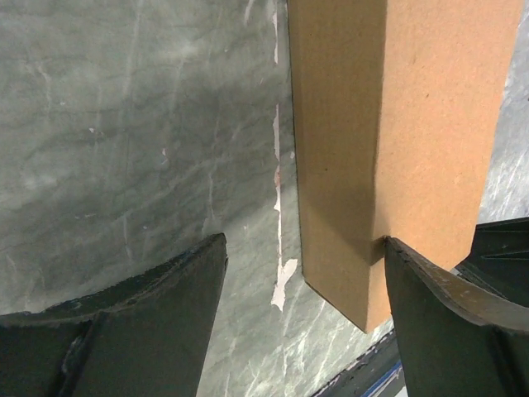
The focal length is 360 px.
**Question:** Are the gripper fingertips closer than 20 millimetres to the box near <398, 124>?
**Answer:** No

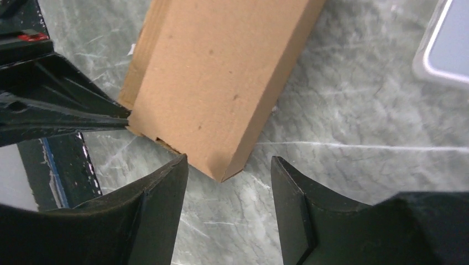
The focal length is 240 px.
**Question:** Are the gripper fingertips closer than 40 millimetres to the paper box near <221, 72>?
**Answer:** No

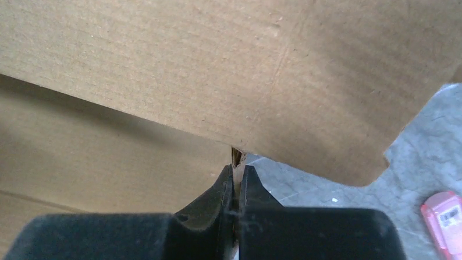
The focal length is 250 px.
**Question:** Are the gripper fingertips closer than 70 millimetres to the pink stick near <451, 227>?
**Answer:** No

